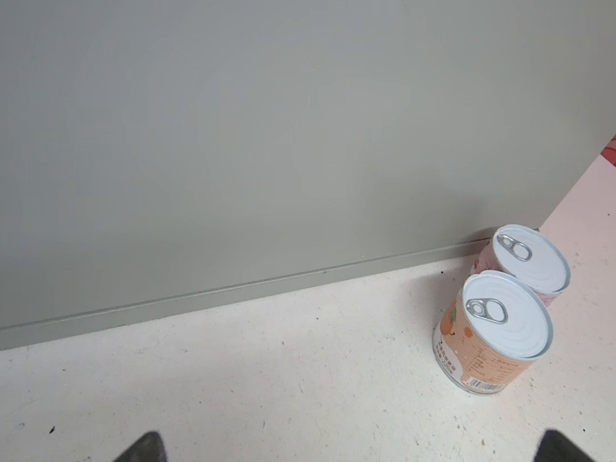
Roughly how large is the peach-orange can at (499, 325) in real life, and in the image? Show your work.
Real span ≈ 9.5 cm
Opposite edges: (459, 385), (526, 286)
Span in pixels = √((526 - 459)² + (385 - 286)²) = 120 px
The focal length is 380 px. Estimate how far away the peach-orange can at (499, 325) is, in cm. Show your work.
Depth = focal length · real span / span in pixels = 380 · 9.5 / 120 = 30.1 cm
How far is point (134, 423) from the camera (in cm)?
24.2
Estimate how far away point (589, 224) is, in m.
0.51
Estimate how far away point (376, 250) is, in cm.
34.0
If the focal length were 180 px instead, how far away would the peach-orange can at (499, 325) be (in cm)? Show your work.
Depth = focal length · real span / span in pixels = 180 · 9.5 / 120 = 14.2 cm
